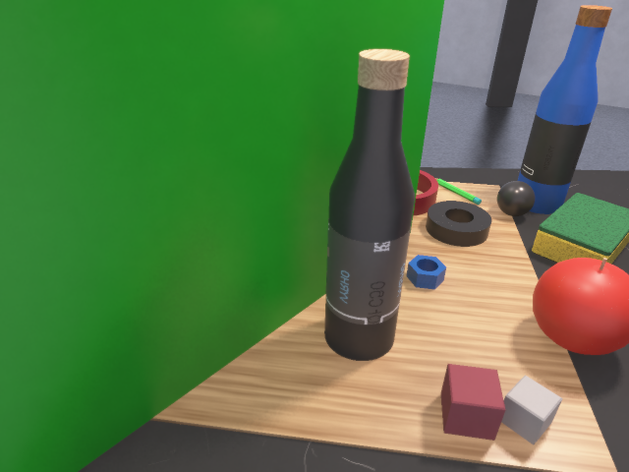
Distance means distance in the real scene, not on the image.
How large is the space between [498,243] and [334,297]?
258mm

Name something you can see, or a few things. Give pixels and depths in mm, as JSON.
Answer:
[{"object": "pencil", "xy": [459, 191], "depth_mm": 628}, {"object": "bottle", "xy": [564, 114], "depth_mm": 534}, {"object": "nut", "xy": [424, 276], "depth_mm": 461}]

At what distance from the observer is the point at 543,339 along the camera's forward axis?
41.3 centimetres

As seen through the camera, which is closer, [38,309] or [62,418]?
[38,309]

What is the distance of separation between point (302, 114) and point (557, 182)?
0.383 metres

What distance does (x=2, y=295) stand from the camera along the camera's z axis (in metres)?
0.229

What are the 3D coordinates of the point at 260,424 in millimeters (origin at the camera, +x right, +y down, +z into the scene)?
(-38, 133, 339)

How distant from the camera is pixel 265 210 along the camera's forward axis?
349mm

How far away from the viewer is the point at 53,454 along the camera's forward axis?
28.8 centimetres

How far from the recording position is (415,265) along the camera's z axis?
471mm

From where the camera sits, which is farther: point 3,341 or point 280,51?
point 280,51

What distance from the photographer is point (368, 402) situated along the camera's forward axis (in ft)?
1.167

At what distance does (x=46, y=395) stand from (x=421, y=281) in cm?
32.3

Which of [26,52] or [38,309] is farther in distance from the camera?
[38,309]

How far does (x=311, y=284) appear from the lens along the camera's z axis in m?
0.433

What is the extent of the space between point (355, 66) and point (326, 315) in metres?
0.196

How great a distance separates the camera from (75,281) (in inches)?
10.06

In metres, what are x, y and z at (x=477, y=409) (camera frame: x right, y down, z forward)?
(0.107, 0.114, 0.316)
